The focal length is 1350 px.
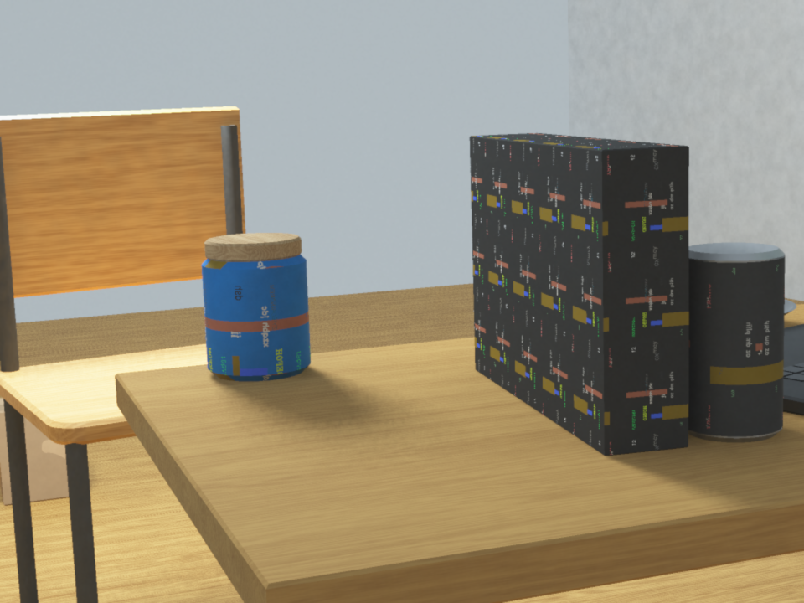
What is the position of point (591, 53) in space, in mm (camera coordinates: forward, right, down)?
(6168, 869, -1138)

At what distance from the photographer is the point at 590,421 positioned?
2.824 feet

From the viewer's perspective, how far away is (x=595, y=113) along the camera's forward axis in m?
6.194

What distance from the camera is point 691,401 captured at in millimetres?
872

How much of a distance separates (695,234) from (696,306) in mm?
4927

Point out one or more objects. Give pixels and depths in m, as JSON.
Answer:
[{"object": "box", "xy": [584, 283], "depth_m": 0.852}, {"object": "can", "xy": [735, 341], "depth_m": 0.848}]

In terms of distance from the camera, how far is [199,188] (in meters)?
2.193

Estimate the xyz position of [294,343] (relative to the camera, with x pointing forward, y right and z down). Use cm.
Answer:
(109.2, -8.7, 3.4)

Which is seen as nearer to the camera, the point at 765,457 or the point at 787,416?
the point at 765,457

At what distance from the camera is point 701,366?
0.861 metres

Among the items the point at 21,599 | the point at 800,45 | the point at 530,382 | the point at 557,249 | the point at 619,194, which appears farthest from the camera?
the point at 800,45

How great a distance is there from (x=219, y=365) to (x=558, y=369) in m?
0.310

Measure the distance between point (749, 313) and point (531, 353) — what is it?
6.86 inches

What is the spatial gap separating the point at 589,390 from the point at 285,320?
0.312 metres

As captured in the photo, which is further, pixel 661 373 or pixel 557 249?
pixel 557 249

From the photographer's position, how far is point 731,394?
2.802ft

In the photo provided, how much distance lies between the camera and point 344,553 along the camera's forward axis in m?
0.684

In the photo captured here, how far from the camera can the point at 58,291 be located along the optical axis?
2.107 metres
